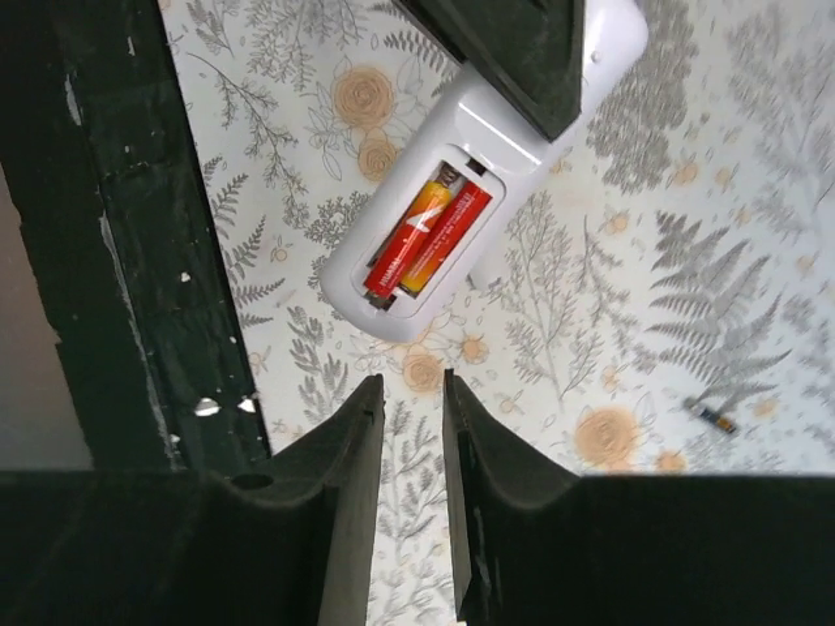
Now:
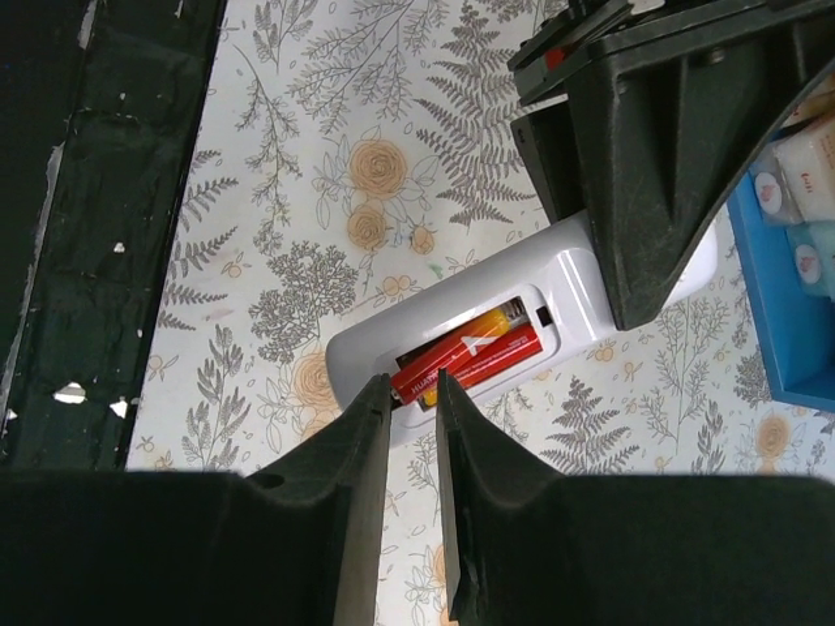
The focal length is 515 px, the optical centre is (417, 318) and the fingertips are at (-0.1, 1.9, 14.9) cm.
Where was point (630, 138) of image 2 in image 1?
out of view
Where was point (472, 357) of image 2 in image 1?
[428, 234]
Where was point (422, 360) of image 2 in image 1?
[384, 255]
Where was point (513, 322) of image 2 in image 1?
[454, 186]
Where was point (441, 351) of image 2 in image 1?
[397, 241]
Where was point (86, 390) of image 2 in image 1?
[216, 400]
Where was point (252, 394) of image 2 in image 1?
[344, 354]
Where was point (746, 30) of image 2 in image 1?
out of view
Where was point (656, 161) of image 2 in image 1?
out of view
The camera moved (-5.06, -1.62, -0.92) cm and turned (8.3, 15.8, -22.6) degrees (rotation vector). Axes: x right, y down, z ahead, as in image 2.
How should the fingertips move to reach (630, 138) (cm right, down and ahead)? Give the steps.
Match in image 1: out of view, so can't triangulate
Depth by eye ≈ 14.6 cm
Right of the camera = (x − centre x) × depth ÷ focal length = (630 − 417) × 14.6 ÷ 515 = 6.0 cm
Down from the camera = (y − centre y) × depth ÷ focal length = (138 − 318) × 14.6 ÷ 515 = -5.1 cm
Offset = (right, down, depth) − fingertips = (6.0, -5.1, 14.6) − (-0.1, 1.9, 14.9) = (6.1, -7.0, -0.3) cm
Between the fingers? no
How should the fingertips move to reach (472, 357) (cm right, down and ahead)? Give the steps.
Match in image 1: (428, 234)
Lens distortion: small
Corrected for the turn = (428, 234) rotated by (-8.3, -15.8, 22.6) degrees = (305, 289)
Shift in x = 305 − 472 = -167 px
Pixels from centre = 305 − 417 = -112 px
Depth = (focal length × move right − pixels from centre × move ahead) ÷ shift = (515 × (-5.06) − (-112) × (-0.92)) ÷ (-167) = (-2605.9 − 103.04) ÷ (-167) = -2708.94 ÷ (-167) = 16.2 cm
Right of the camera = (x − centre x) × depth ÷ focal length = (472 − 417) × 16.2 ÷ 515 = 1.7 cm
Down from the camera = (y − centre y) × depth ÷ focal length = (357 − 318) × 16.2 ÷ 515 = 1.2 cm
Offset = (right, down, depth) − fingertips = (1.7, 1.2, 16.2) − (-0.1, 1.9, 14.9) = (1.8, -0.7, 1.3) cm
Between the fingers? maybe
